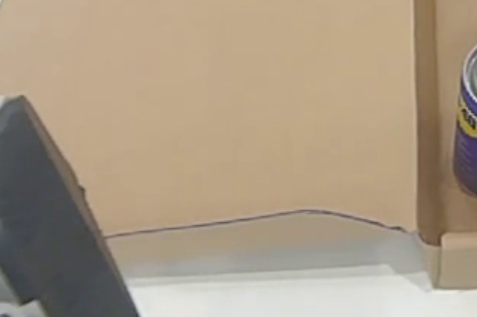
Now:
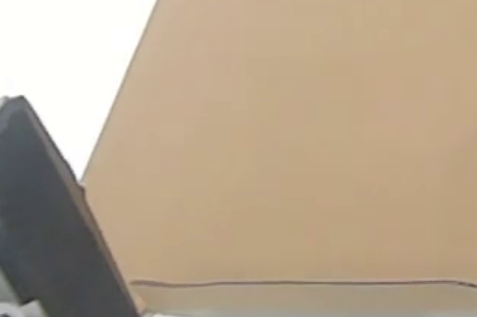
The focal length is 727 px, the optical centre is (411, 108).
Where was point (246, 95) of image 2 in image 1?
[113, 49]
